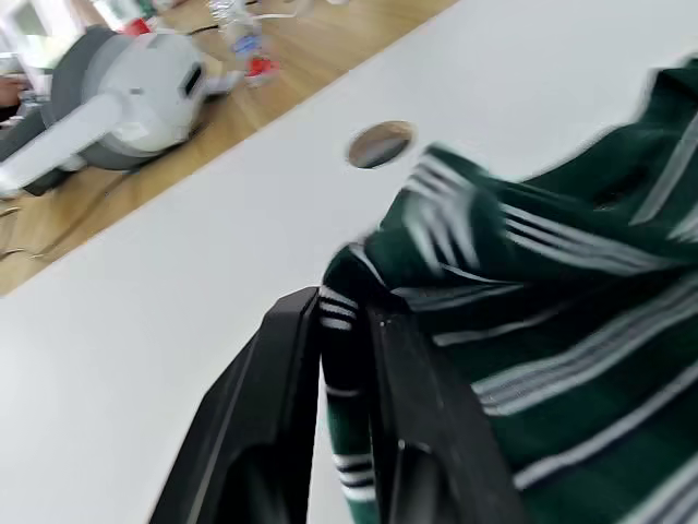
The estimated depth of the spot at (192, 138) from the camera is 371 mm.
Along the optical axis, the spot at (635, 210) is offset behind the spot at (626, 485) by 41 mm.
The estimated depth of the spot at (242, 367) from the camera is 63 mm.
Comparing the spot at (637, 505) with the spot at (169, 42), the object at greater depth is the spot at (169, 42).
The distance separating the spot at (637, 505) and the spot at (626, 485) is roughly 5 mm.
